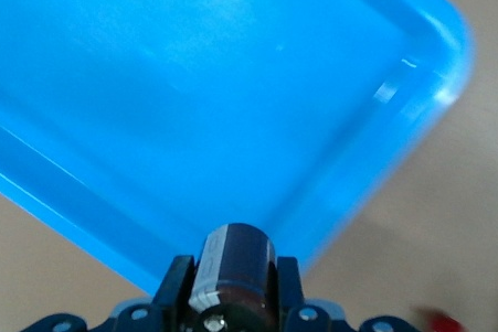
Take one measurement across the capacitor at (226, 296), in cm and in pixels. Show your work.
Physical size ≈ 2.6 cm
Edge pixels: (193, 288), (278, 309)
Size in the image = √((278 - 193)² + (309 - 288)²) = 88 px
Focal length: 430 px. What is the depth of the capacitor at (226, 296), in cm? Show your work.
Distance from the camera = focal length × physical size / size in the image = 430 × 2.6 / 88 = 12.7 cm
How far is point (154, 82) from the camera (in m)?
0.29
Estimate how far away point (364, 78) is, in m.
0.28
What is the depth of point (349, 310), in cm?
31.9
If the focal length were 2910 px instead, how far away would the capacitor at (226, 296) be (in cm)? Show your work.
Distance from the camera = focal length × physical size / size in the image = 2910 × 2.6 / 88 = 86.0 cm
